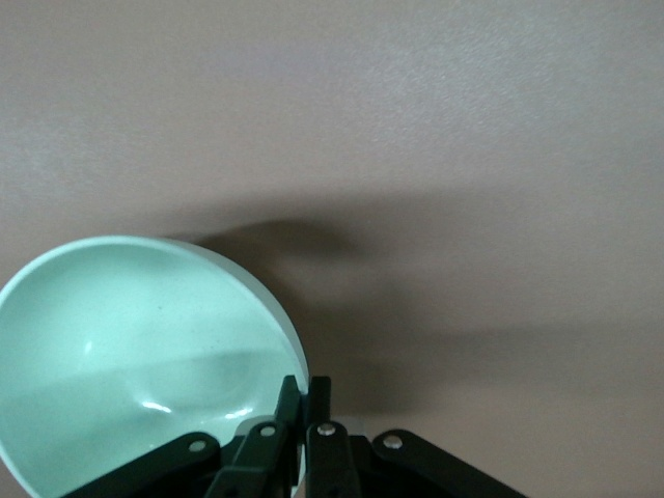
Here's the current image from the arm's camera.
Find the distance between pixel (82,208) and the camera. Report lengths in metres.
0.193
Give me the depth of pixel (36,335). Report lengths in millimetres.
168
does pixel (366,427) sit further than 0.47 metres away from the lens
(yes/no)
No
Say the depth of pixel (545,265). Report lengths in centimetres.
17.2
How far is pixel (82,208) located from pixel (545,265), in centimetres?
21.6
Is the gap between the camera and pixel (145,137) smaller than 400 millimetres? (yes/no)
Yes
